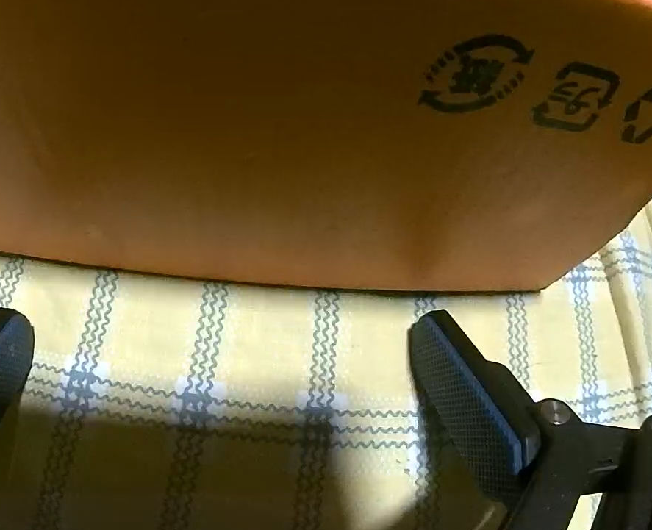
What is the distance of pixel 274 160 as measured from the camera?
0.071 m

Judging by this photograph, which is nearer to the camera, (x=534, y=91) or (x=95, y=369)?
(x=534, y=91)

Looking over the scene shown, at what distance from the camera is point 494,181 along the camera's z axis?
77 mm

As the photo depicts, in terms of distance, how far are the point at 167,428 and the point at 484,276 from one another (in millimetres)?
86

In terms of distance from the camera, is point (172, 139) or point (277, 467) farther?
point (277, 467)

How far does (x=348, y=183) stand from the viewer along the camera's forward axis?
0.252 ft

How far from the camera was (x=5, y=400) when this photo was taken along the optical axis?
3.14 inches

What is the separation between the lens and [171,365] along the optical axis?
103 mm

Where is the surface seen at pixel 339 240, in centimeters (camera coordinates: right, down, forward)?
(0.3, -0.5, 9.4)

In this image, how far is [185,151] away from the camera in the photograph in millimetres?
67

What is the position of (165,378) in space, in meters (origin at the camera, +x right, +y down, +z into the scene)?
(-0.037, 0.028, 0.102)

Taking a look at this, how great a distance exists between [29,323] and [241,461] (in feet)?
0.199

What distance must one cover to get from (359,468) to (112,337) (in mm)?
68

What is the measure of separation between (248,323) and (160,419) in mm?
32

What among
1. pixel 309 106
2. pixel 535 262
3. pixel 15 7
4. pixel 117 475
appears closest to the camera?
pixel 15 7

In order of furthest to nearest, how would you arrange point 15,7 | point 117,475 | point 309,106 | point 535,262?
point 535,262 > point 117,475 > point 309,106 > point 15,7

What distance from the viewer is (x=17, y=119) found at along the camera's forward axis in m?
0.058

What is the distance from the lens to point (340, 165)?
0.072 meters

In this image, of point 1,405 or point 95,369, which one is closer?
point 1,405

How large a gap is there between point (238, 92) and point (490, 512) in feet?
0.373

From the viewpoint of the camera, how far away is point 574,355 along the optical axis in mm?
125

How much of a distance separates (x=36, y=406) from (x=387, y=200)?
0.303ft

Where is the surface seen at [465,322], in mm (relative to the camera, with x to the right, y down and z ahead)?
(40, 17, 124)
